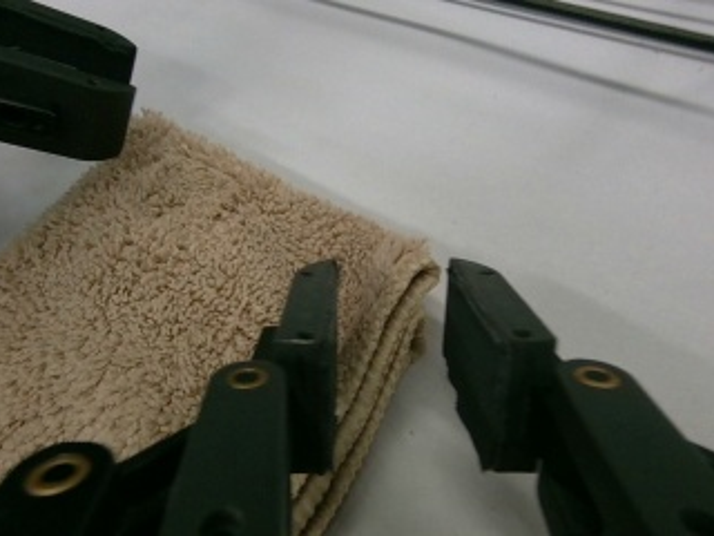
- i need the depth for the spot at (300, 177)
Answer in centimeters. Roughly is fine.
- The depth is 16 cm.
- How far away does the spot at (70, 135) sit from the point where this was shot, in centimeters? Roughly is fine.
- The spot at (70, 135) sits about 14 cm away.
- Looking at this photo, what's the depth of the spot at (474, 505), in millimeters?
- Looks like 104 mm.
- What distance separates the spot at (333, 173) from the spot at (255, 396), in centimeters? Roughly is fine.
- It comes to 11 cm.
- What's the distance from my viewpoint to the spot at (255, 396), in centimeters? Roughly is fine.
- It's 6 cm away.
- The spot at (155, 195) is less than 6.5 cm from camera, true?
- No
